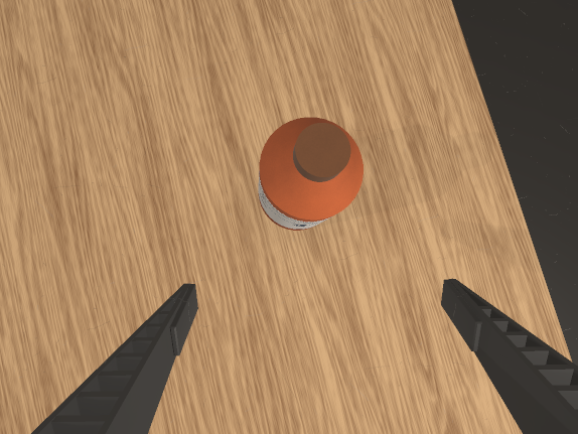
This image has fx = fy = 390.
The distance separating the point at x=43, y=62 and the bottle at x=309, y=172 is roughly 28 cm.
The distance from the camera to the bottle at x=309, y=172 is 20 cm.
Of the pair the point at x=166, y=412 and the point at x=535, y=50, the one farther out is the point at x=535, y=50.
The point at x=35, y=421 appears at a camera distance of 30 cm.
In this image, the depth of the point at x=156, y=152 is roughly 33 cm.
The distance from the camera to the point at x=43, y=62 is 33 cm.
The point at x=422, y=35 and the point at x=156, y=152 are 27 cm apart.
